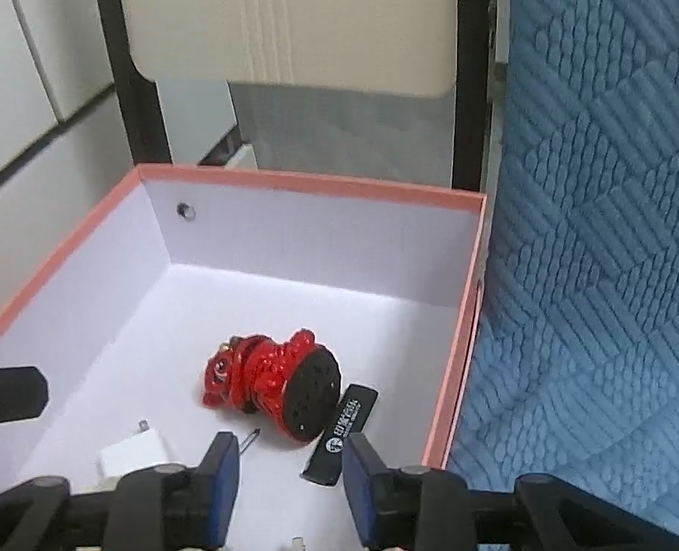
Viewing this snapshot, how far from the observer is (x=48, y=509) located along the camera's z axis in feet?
0.237

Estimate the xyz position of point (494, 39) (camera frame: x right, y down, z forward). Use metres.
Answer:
(0.107, -0.159, 0.342)

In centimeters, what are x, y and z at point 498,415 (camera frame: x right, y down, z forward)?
(11.6, 9.9, 38.2)

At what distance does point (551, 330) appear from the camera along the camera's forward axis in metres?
0.423

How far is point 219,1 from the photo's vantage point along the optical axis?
0.403 m

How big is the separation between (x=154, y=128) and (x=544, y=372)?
0.424 m

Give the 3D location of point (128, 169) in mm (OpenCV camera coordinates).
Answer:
(-273, -143, 683)

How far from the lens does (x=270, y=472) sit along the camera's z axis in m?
0.365

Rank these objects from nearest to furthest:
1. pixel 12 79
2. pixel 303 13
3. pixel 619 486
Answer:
pixel 619 486, pixel 303 13, pixel 12 79

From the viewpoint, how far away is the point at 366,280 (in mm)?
474

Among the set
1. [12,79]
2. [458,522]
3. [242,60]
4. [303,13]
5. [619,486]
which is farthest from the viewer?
[12,79]

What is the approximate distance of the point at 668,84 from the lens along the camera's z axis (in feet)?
0.975

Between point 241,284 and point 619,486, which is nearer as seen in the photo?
point 619,486

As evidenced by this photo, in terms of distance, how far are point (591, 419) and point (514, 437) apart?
6.7cm

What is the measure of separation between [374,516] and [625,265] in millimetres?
356

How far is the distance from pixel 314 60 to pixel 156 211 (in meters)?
0.211

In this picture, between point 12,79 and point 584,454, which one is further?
point 12,79

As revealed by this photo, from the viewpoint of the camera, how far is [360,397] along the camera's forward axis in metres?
0.403

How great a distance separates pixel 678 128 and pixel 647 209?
0.066m

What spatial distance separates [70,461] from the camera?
0.378 m

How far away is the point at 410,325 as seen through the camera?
456 mm

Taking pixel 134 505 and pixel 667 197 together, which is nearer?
pixel 134 505

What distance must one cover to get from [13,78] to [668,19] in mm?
585
